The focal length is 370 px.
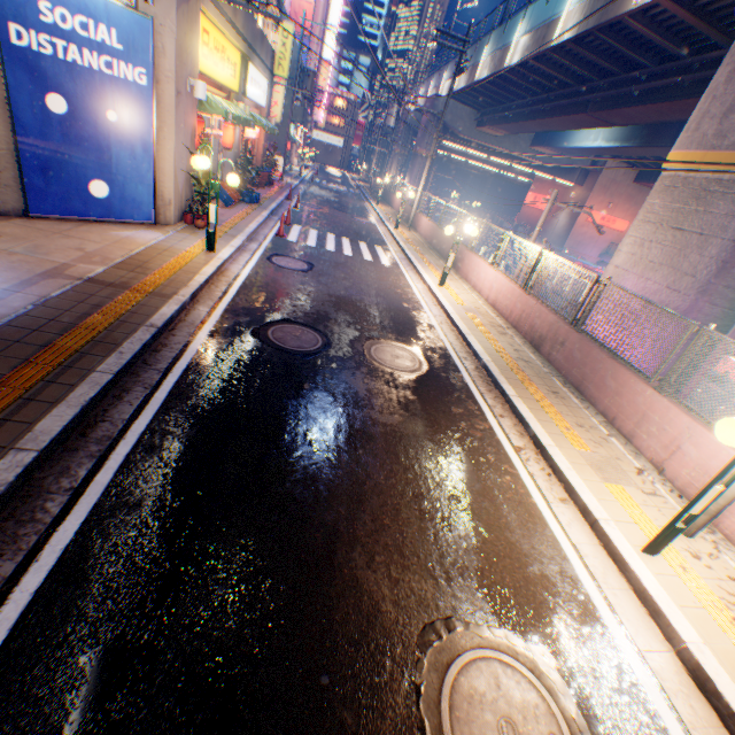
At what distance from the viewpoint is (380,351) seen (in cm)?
766

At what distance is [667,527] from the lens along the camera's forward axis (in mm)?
4156

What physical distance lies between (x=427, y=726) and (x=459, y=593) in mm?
1109

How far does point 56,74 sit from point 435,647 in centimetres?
1151

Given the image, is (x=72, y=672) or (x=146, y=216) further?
(x=146, y=216)

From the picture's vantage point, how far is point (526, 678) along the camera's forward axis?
121 inches

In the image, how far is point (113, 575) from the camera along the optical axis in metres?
2.91

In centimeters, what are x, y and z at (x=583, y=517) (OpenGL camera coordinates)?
(287, -199, -488)

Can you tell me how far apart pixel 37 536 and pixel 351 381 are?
429cm

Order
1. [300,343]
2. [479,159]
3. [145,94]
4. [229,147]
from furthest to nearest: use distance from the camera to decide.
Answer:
[479,159], [229,147], [145,94], [300,343]

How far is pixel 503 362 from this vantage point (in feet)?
27.6

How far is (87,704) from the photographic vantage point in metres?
2.28

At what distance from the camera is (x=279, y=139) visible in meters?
32.9

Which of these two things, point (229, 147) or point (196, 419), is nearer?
point (196, 419)

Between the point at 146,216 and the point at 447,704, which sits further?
the point at 146,216

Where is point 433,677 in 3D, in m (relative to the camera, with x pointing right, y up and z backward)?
(0.52, -2.44, -2.90)

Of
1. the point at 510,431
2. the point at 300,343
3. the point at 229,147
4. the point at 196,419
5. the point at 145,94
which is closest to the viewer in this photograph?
the point at 196,419

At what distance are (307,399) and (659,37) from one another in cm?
1789

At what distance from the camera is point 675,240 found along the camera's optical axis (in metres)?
8.17

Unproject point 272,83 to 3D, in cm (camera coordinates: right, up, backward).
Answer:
(-550, 1650, -2133)

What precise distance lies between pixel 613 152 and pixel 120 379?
1251 inches

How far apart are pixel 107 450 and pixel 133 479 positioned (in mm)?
516

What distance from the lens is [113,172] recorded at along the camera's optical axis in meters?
8.83
